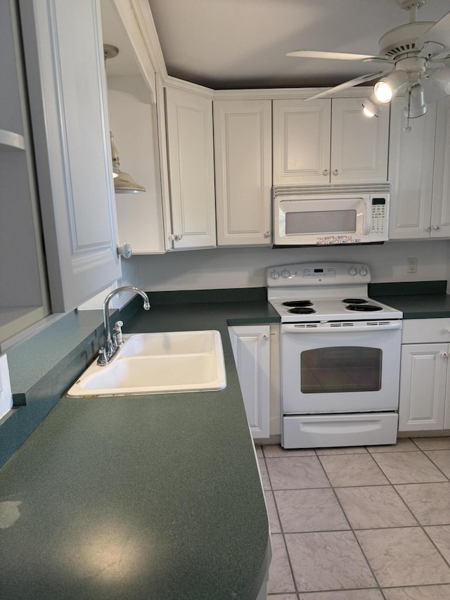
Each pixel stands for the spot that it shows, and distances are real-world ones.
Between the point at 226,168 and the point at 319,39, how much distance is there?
91 centimetres

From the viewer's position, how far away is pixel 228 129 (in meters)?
2.66

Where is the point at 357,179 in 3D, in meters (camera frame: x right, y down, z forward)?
(0.90, -0.82, 2.73)

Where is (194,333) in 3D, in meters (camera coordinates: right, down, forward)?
(-0.17, 0.19, 2.21)

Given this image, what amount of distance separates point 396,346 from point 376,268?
2.66 ft

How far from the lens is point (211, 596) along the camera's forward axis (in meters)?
0.62

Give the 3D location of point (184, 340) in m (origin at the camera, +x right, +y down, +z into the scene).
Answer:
(-0.22, 0.22, 2.21)

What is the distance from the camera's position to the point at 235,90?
260 centimetres

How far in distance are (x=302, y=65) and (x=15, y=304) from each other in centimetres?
239

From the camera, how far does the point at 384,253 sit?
3174 millimetres

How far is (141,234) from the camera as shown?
7.73 ft

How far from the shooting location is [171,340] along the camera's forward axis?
2195 millimetres

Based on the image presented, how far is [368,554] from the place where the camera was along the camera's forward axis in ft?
5.97

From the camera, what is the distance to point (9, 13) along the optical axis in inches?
22.3

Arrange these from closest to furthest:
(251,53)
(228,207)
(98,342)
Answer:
(98,342) → (251,53) → (228,207)

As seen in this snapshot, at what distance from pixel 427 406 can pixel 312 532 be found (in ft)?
4.13

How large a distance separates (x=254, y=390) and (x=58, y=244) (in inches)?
85.5

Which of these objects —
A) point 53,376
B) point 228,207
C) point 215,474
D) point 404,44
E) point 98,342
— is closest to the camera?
point 215,474

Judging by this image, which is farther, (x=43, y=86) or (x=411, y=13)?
(x=411, y=13)

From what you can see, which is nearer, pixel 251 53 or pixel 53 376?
pixel 53 376

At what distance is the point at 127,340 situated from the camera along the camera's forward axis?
2062 mm

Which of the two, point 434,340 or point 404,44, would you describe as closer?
point 404,44

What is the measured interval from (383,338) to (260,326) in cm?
80
